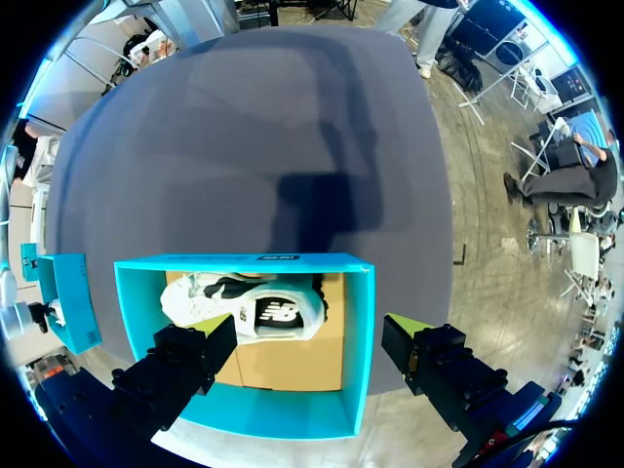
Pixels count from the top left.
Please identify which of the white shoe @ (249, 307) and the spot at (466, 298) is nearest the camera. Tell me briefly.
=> the white shoe @ (249, 307)
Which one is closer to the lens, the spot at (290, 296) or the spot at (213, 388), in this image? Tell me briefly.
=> The spot at (290, 296) sits closer.
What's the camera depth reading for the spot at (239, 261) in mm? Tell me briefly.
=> Approximately 241 mm.
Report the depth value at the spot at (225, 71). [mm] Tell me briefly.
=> 347 mm, roughly.
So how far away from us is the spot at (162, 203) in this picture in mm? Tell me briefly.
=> Close to 347 mm.
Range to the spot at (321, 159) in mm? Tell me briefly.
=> Maybe 352 mm.
